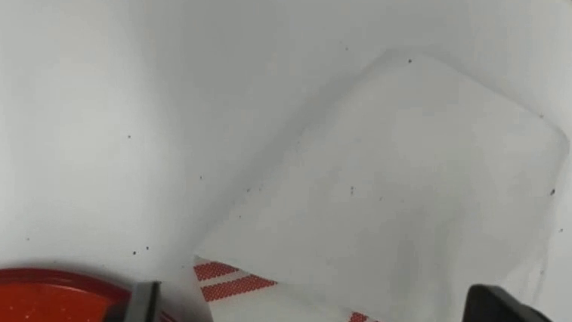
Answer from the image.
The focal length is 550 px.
Prompt: What distance is the white tea towel @ (397, 213) from the camera at (cm)? Format: JSON
Response: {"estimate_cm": 33.9}

Prompt: i wonder if the white tea towel @ (397, 213) is wider than 10 cm
Format: JSON
Response: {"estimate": true}

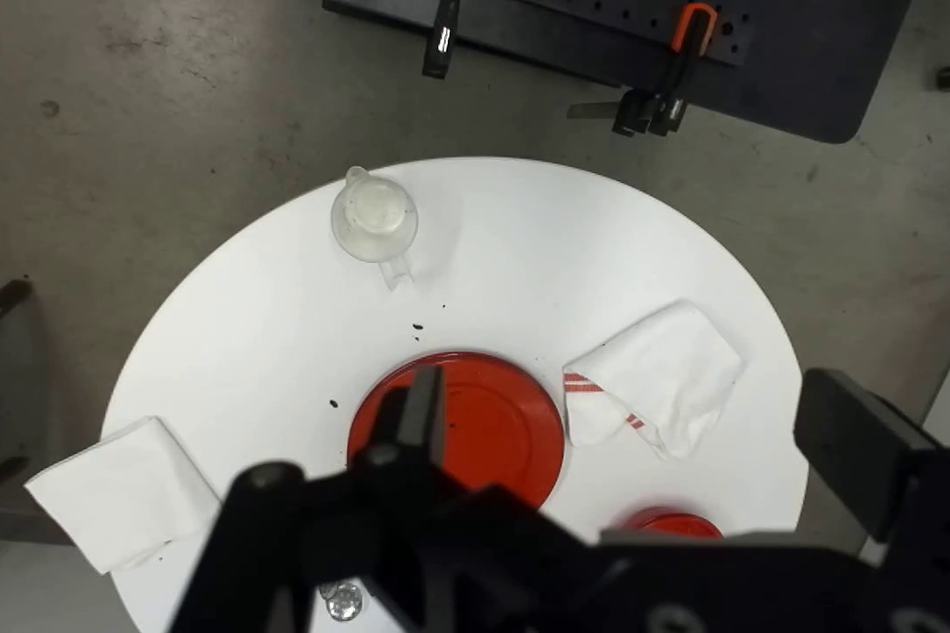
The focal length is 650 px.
Prompt: What distance is the red plate @ (502, 416) from the camera at (cm)? Format: JSON
Response: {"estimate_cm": 76.8}

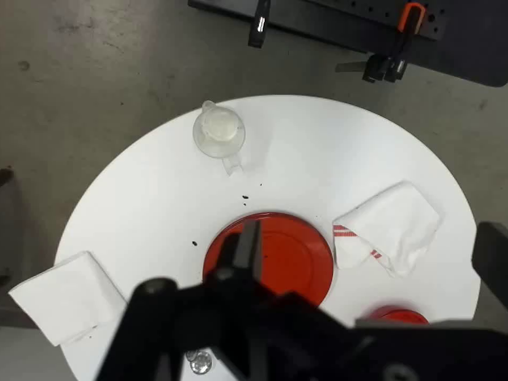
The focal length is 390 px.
Prompt: What distance is the red plate @ (296, 252) from the camera at (cm)? Format: JSON
Response: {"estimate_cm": 76.8}

